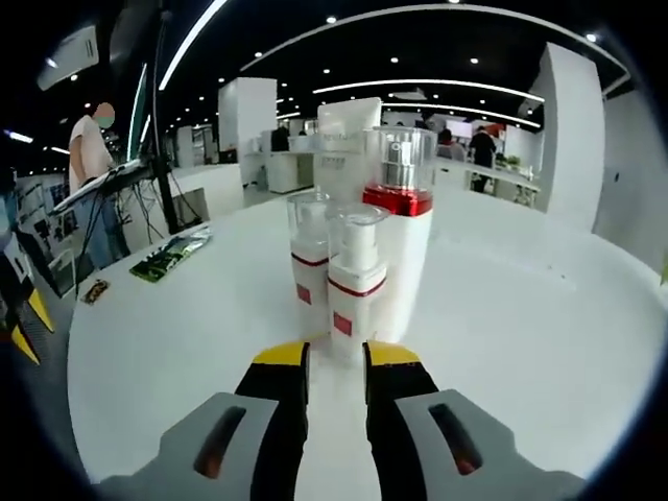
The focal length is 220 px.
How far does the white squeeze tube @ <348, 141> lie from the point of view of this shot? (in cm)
13.8 centimeters
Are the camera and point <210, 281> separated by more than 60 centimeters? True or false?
false
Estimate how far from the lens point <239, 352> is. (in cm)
16.5 centimeters
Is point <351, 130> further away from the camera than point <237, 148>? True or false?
false
